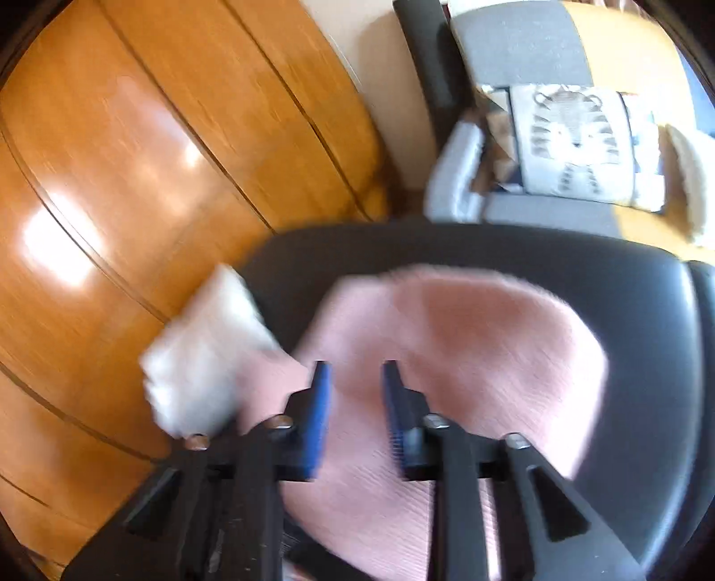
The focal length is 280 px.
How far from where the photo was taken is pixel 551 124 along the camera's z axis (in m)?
0.40

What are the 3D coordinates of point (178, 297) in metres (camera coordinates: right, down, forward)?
(-0.393, -0.004, 0.540)

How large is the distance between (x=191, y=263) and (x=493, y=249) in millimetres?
586

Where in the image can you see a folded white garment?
(201, 354)

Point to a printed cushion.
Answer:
(576, 143)

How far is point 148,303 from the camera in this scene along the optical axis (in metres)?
0.48

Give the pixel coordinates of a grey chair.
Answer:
(536, 45)

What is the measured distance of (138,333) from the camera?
0.47 meters

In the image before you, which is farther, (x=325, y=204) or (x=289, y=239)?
(x=325, y=204)

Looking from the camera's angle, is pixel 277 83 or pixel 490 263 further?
pixel 277 83

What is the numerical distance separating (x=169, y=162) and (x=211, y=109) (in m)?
0.15

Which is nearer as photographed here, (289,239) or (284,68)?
(289,239)

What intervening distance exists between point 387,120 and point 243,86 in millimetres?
579

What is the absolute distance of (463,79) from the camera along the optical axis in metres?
0.66

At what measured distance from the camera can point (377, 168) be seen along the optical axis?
913 mm

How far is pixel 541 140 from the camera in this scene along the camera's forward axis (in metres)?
0.44

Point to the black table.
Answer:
(647, 357)

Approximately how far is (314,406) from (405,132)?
111.2 centimetres

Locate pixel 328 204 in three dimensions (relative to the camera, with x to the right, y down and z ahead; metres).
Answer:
(-0.072, -0.290, 0.806)

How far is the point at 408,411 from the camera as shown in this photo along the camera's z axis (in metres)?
0.08

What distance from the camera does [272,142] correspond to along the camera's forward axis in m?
0.60
